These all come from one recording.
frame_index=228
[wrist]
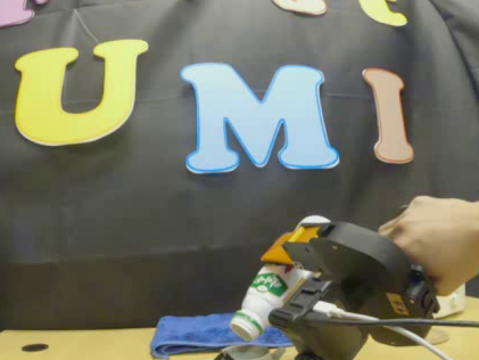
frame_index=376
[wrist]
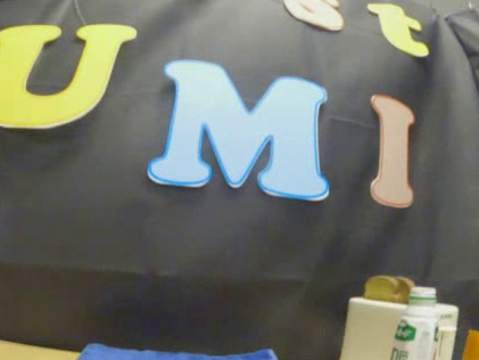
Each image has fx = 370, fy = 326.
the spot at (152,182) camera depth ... 68.5cm
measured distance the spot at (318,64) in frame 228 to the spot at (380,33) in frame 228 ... 33.4cm
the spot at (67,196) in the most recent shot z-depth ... 63.9cm
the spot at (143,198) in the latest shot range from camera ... 67.3cm
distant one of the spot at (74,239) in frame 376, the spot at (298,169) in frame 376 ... the spot at (298,169) in frame 376
